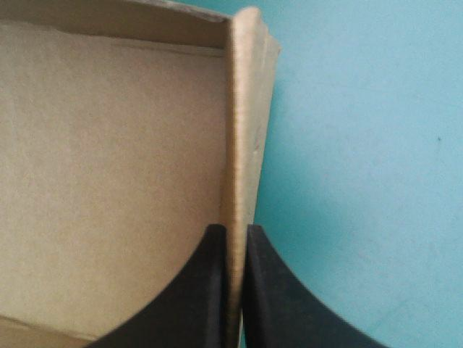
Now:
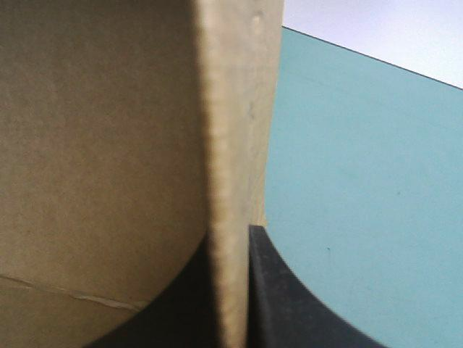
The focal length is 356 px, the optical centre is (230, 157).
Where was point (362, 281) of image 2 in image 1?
[461, 173]
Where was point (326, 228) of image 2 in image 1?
[416, 89]
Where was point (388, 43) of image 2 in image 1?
out of view
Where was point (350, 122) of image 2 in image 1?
out of view
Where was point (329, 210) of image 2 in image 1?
[427, 59]
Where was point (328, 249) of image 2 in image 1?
[414, 121]
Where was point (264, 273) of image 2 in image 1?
on the gripper
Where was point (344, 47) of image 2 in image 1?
out of view
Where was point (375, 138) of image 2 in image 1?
out of view
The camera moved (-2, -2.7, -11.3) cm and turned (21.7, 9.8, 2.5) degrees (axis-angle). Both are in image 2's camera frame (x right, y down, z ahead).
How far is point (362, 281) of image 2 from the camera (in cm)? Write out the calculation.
Same point in image 1: (461, 173)
Lens distortion: small
Without the rotation = (461, 173) rotated by (-21.7, -9.8, -2.5) degrees = (400, 300)
Shift in x = 400 − 362 = 38 px
Pixels from centre = 400 − 230 = 170 px
Depth = (focal length × move right − pixels from centre × move ahead) ÷ shift = (356 × (-2) − 170 × (-11.3)) ÷ 38 = (-712 − (-1921)) ÷ 38 = 1209 ÷ 38 = 31.8 cm
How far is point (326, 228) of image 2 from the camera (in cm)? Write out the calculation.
Same point in image 1: (416, 89)
Lens distortion: small
Without the rotation = (416, 89) rotated by (-21.7, -9.8, -2.5) degrees = (343, 219)
Shift in x = 343 − 326 = 17 px
Pixels from centre = 343 − 230 = 113 px
Depth = (focal length × move right − pixels from centre × move ahead) ÷ shift = (356 × (-2) − 113 × (-11.3)) ÷ 17 = (-712 − (-1276.9)) ÷ 17 = 564.9 ÷ 17 = 33.2 cm
